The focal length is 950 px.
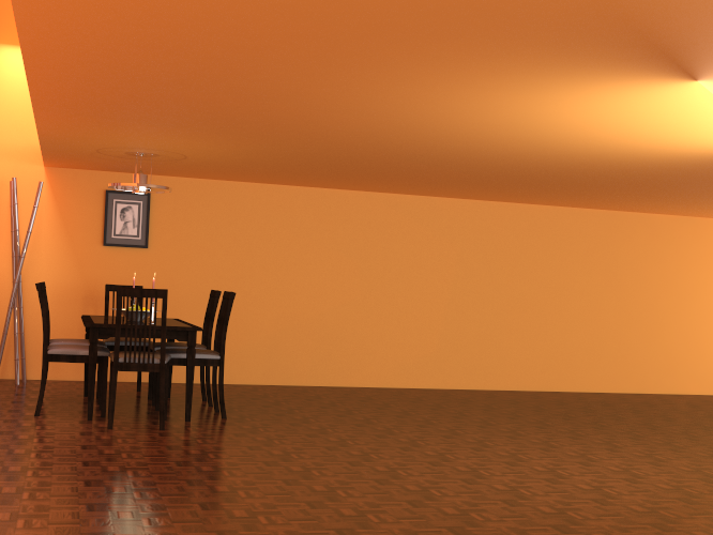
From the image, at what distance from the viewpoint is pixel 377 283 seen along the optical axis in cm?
836

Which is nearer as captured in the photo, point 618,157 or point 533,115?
point 533,115

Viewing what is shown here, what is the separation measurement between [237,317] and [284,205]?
40.6 inches

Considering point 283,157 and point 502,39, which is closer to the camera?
point 502,39

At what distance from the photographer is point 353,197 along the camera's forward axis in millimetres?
8298

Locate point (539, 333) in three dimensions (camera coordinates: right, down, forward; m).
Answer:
(1.68, 0.61, 8.82)

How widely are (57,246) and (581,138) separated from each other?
4375 millimetres

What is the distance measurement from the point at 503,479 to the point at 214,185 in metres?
4.32

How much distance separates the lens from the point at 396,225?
841cm

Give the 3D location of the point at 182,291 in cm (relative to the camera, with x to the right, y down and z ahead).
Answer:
(-145, 20, 785)

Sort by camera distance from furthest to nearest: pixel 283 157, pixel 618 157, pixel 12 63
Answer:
pixel 12 63
pixel 283 157
pixel 618 157

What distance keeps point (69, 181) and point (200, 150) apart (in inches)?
74.4

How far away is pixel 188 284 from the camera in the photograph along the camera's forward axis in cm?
787

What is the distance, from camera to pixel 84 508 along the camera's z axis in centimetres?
340

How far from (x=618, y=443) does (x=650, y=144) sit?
5.95ft

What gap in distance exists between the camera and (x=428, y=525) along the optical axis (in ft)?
11.4

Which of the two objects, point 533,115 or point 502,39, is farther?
point 533,115

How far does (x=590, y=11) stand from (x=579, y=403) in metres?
5.49

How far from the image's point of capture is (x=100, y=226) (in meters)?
7.66

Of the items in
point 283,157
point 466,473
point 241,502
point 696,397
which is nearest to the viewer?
point 241,502

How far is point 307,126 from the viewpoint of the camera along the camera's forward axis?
5.13 metres

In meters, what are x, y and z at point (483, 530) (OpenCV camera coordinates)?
(0.46, 0.96, 3.45)

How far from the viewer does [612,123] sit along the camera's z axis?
4673mm
